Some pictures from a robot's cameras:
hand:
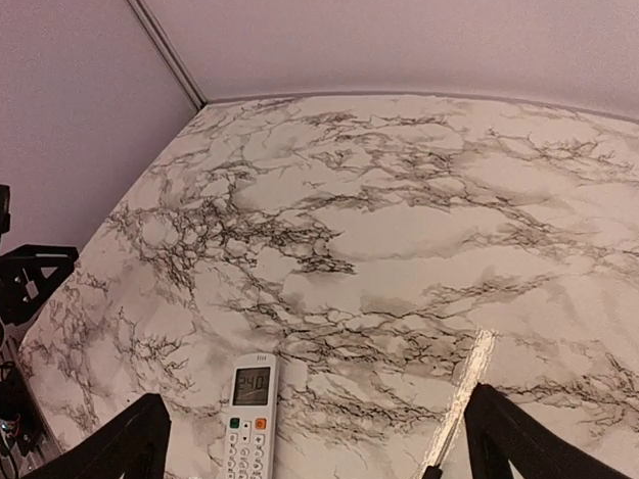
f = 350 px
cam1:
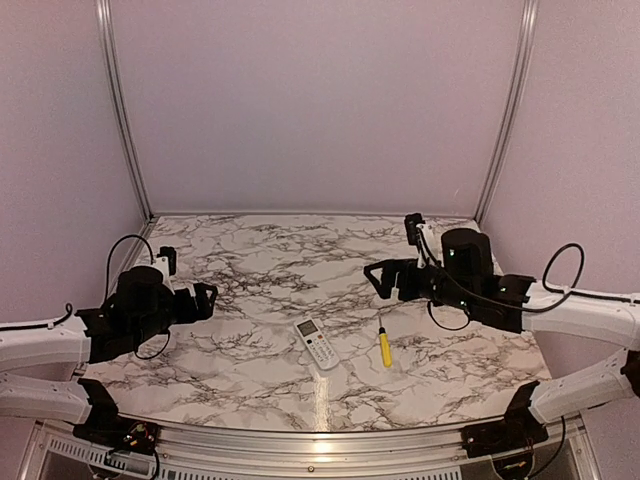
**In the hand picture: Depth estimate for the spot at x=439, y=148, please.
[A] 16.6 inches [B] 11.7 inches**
A

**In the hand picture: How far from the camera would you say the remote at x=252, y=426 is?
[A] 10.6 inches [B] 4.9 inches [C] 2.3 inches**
A

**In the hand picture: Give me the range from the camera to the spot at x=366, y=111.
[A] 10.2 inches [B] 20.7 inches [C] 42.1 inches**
B

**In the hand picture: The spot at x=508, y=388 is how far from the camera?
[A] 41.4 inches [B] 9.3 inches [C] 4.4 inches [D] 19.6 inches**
B

